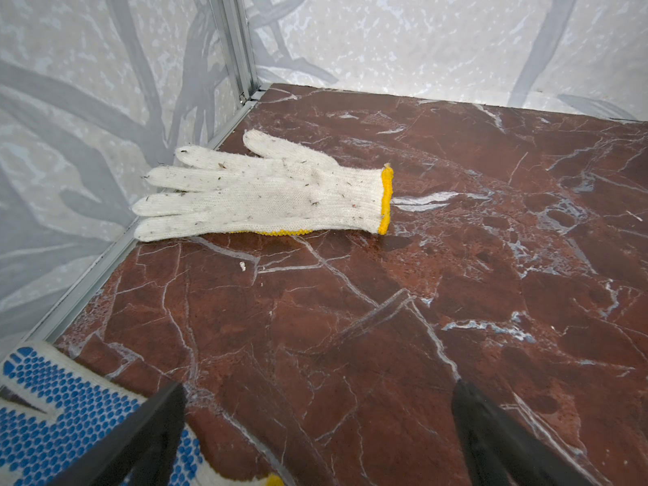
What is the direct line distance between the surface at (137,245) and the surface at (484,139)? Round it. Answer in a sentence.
The direct distance between the surface at (137,245) and the surface at (484,139) works out to 36 cm.
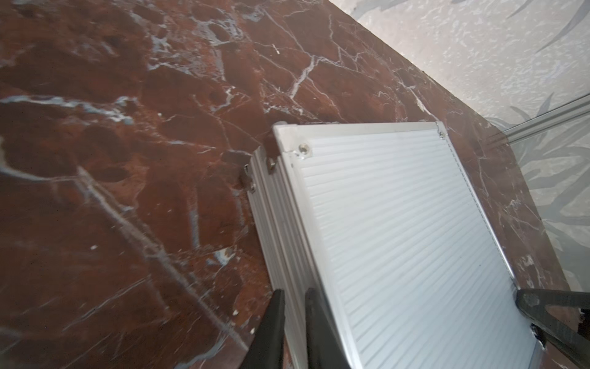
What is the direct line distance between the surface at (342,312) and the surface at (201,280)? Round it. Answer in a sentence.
The direct distance between the surface at (342,312) and the surface at (201,280) works out to 8 cm.
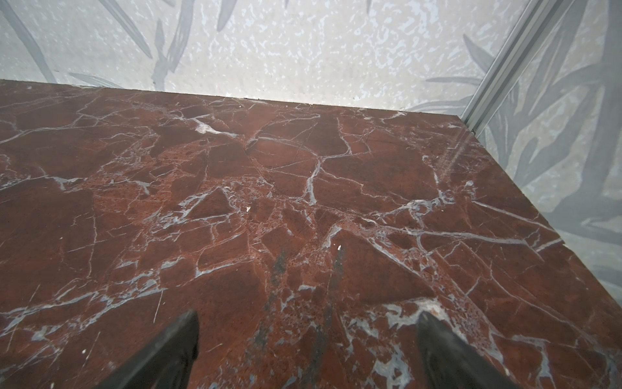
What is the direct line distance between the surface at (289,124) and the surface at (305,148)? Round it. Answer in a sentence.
The direct distance between the surface at (289,124) and the surface at (305,148) works out to 6 cm.
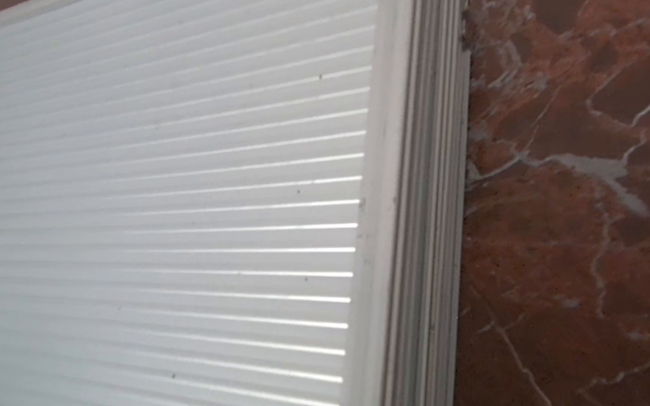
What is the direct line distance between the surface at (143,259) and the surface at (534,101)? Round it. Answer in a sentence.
The direct distance between the surface at (143,259) and the surface at (534,101) works out to 13 cm.
